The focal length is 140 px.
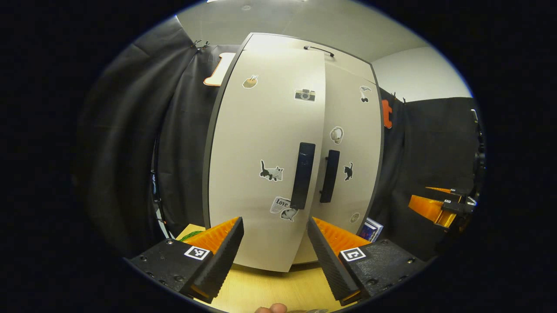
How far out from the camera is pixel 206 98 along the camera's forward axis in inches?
24.51

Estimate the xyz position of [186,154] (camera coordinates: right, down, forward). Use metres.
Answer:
(-0.483, -0.029, 0.616)

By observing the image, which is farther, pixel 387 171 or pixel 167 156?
pixel 387 171

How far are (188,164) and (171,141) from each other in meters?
0.169

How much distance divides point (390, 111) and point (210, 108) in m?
1.183

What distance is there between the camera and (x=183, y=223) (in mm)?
606

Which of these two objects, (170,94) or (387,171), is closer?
(170,94)

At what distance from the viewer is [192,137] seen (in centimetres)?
62.2

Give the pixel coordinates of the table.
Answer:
(270, 291)

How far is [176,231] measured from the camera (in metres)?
0.547

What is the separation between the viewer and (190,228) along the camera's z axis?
2.031 ft

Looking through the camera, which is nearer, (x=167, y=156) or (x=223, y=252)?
(x=223, y=252)

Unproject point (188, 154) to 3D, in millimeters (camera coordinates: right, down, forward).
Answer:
(-469, -29, 622)

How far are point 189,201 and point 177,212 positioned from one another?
0.112 meters

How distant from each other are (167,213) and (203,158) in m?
0.431

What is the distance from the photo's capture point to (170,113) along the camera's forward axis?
530mm

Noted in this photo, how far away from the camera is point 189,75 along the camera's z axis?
1.865ft

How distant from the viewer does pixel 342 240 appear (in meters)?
0.090
